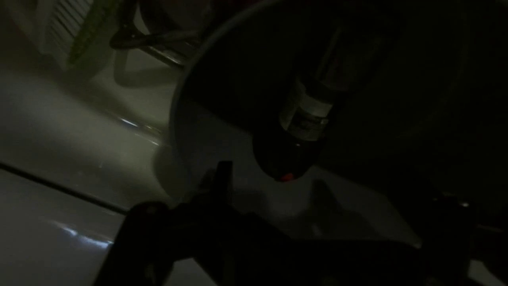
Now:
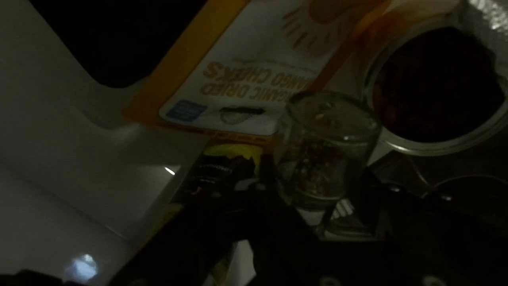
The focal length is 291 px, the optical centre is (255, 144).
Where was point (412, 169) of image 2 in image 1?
out of view
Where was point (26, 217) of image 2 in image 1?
out of view
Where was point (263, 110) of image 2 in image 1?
out of view
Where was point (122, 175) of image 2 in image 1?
out of view
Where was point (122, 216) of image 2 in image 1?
out of view
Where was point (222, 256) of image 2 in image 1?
on the gripper
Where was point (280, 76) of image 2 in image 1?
out of view
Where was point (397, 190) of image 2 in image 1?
on the gripper
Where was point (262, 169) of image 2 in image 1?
on the gripper
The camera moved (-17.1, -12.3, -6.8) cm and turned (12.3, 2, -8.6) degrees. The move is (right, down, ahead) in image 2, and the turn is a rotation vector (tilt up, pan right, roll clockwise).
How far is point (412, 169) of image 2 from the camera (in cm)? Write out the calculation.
Match in image 1: out of view, so can't triangulate
Estimated depth: about 27.0 cm
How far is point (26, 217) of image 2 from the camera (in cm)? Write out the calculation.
Match in image 1: out of view, so can't triangulate
Estimated depth: about 27.0 cm
